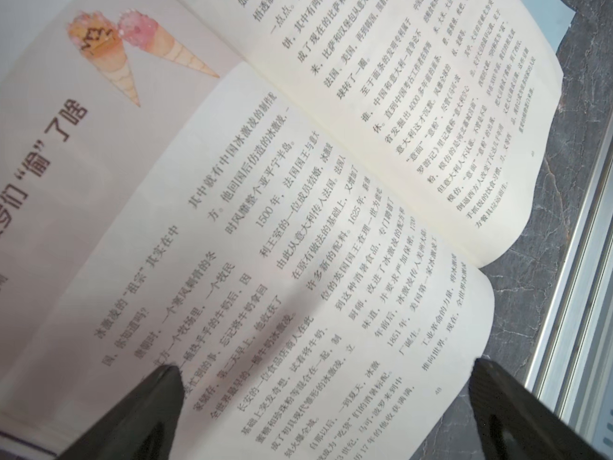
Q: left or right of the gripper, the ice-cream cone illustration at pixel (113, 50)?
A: Left
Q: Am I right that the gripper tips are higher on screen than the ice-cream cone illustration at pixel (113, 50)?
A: No
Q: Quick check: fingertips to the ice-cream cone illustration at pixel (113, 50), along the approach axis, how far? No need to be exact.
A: 6 cm
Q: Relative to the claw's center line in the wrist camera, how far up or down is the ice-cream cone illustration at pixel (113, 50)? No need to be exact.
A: Up: 8 cm
